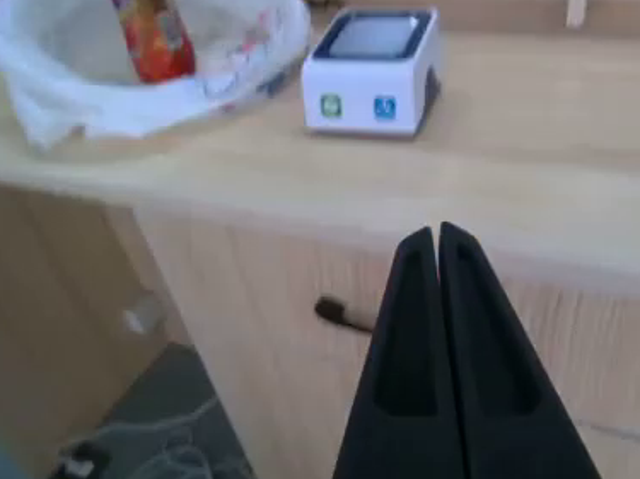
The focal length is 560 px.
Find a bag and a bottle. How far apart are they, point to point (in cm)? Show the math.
Bag: at (48, 23), depth ≈ 58.1 cm
Bottle: at (157, 41), depth ≈ 57.4 cm
Gap across the image ≈ 12.3 cm
Depth gap = 58.1 − 57.4 = 0.7 cm
Total distance = √(gap across the image² + depth gap²) = √(12.3² + 0.7²) = 12.3 cm
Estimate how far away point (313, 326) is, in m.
0.484
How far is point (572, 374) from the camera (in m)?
0.415
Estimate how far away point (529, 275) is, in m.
0.358
